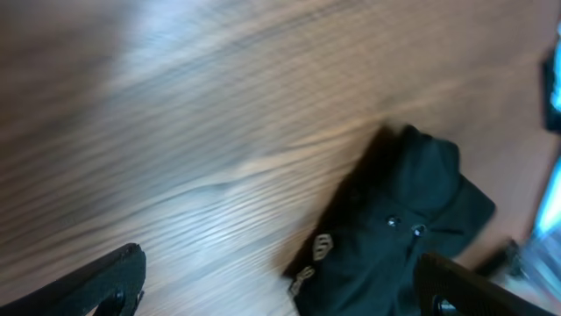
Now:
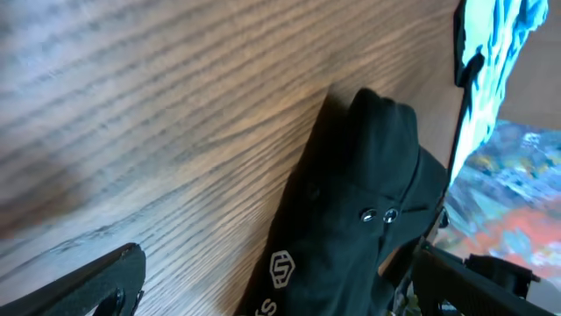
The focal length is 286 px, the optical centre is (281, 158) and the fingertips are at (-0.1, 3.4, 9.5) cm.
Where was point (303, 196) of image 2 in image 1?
[348, 197]
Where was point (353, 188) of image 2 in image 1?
[384, 198]
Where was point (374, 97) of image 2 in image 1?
[416, 133]
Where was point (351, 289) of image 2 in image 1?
[376, 278]
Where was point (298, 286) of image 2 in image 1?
[330, 261]
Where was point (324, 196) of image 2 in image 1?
[363, 200]
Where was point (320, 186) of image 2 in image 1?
[361, 192]
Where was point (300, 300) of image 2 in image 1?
[330, 271]
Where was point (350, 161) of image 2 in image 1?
[386, 177]
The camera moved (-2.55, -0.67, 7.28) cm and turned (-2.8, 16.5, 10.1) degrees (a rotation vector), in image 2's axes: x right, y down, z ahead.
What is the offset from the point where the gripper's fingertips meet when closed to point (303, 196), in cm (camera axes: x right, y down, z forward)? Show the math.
In image 1: (348, 197)
Lens distortion: small
Corrected for the turn = (348, 197) rotated by (2.8, -16.5, -10.1) degrees = (269, 177)
Shift in x = 269 - 303 = -34 px
Pixels from centre = 269 - 281 = -12 px
Depth = (focal length · move right - pixels from centre · move ahead) / shift = (286 · (-2.55) - (-12) · 7.28) / (-34) = (-729.3 - (-87.36)) / (-34) = -641.94 / (-34) = 18.9 cm
Right of the camera = (x - centre x) · depth / focal length = (303 - 281) · 18.9 / 286 = 1.5 cm
Down from the camera = (y - centre y) · depth / focal length = (196 - 158) · 18.9 / 286 = 2.5 cm
From the fingertips = (right, down, depth) - fingertips = (1.5, 2.5, 18.9) - (-0.1, 3.4, 9.5) = (1.6, -0.9, 9.4) cm
Between the fingers? no
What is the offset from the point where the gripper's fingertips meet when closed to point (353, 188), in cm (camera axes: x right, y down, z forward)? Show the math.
In image 1: (384, 198)
Lens distortion: small
Corrected for the turn = (384, 198) rotated by (2.8, -16.5, -10.1) degrees = (301, 171)
Shift in x = 301 - 353 = -52 px
Pixels from centre = 301 - 281 = 20 px
Depth = (focal length · move right - pixels from centre · move ahead) / shift = (286 · (-2.55) - 20 · 7.28) / (-52) = (-729.3 - 145.6) / (-52) = -874.9 / (-52) = 16.8 cm
Right of the camera = (x - centre x) · depth / focal length = (353 - 281) · 16.8 / 286 = 4.2 cm
Down from the camera = (y - centre y) · depth / focal length = (188 - 158) · 16.8 / 286 = 1.8 cm
From the fingertips = (right, down, depth) - fingertips = (4.2, 1.8, 16.8) - (-0.1, 3.4, 9.5) = (4.3, -1.6, 7.3) cm
Between the fingers? no
